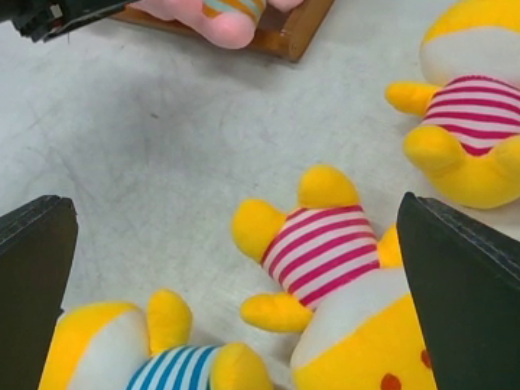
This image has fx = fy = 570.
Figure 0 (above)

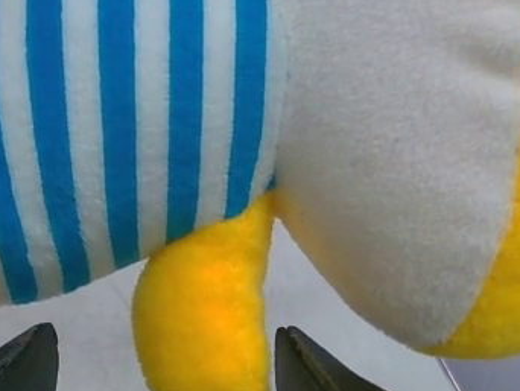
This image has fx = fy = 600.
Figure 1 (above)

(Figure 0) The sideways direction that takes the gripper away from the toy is left.
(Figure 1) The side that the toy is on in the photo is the left.
